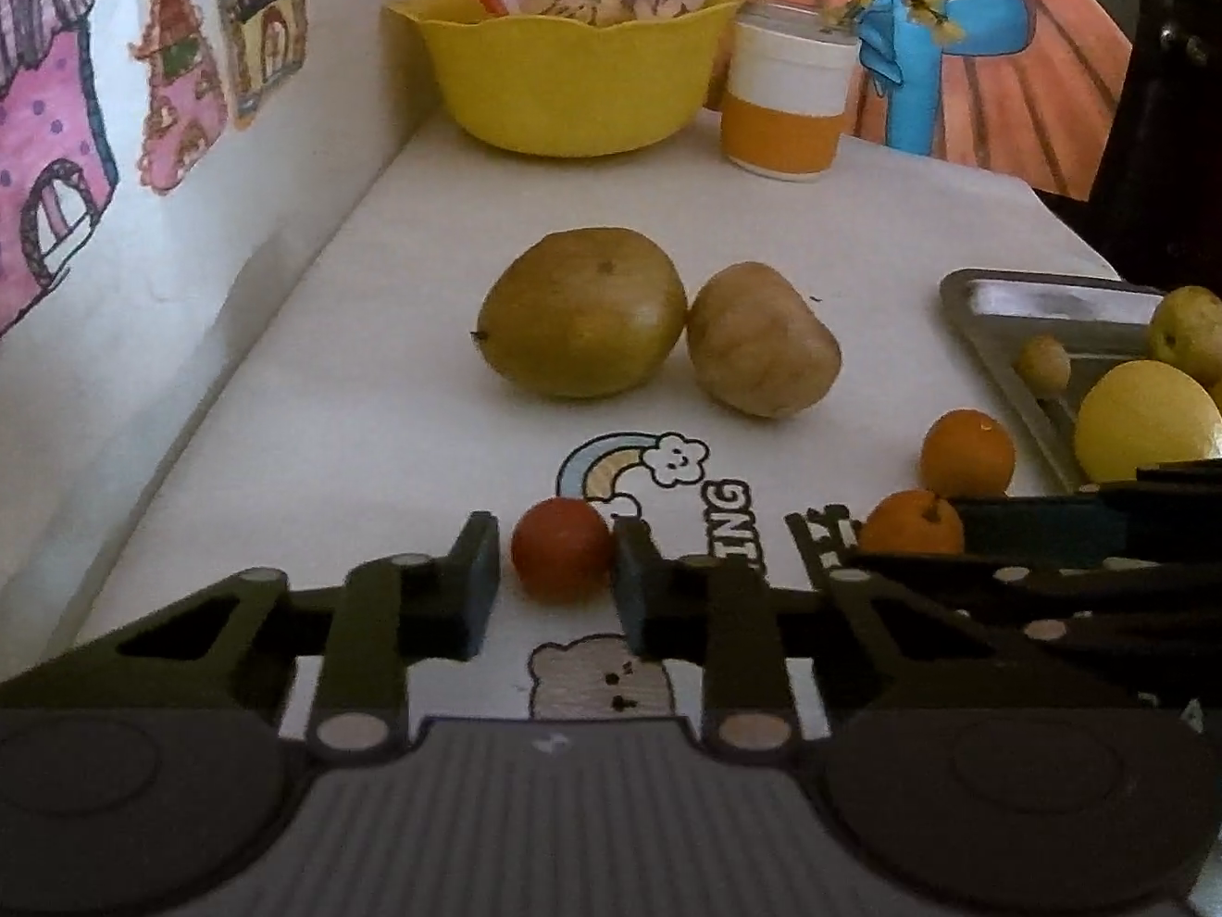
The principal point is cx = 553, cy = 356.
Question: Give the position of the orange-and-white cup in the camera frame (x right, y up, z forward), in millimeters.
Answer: (142, 175, 364)

